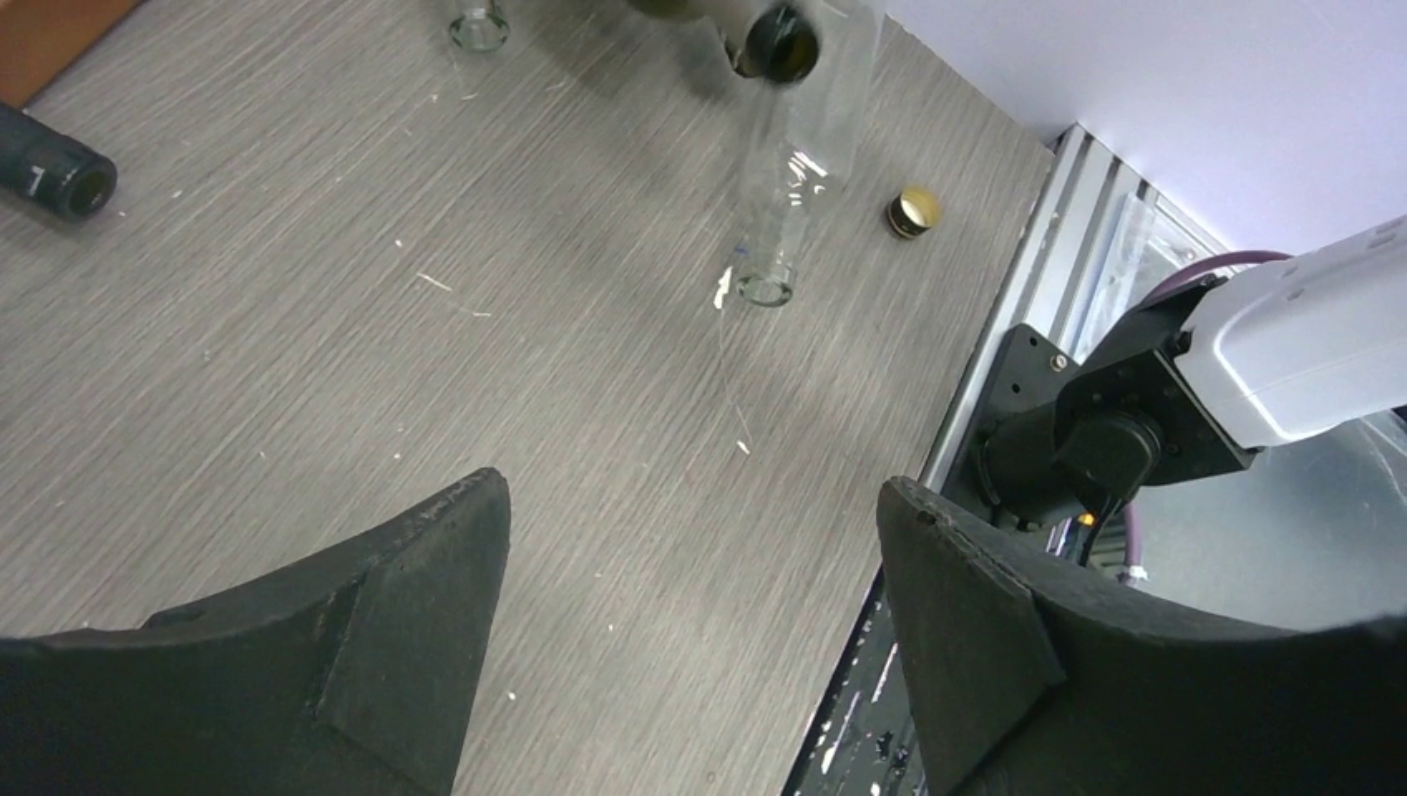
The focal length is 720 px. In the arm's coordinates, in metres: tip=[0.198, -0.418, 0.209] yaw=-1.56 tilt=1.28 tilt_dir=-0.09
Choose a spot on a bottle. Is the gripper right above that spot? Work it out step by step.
Bottle: pixel (808, 120)
Spot straight below the gripper: (547, 597)
Error right in the image ≈ 0.109 m
Error up in the image ≈ 0.249 m
Image right, in the arm's axes = (cos(yaw), sin(yaw)) = (cos(-1.56), sin(-1.56)) = (0.011, -1.000)
Image up, in the arm's axes = (-sin(yaw), cos(yaw)) = (1.000, 0.011)
Move = error right · image right + error up · image up = 0.109 · (0.011, -1.000) + 0.249 · (1.000, 0.011) = (0.250, -0.106) m
New position = tip + move = (0.198, -0.418) + (0.250, -0.106) = (0.448, -0.524) m
Length of the move = √(0.250² + (-0.106)²) = 0.272 m
Lined up (within 0.02 m)? 0.272 ≥ 0.02, so no
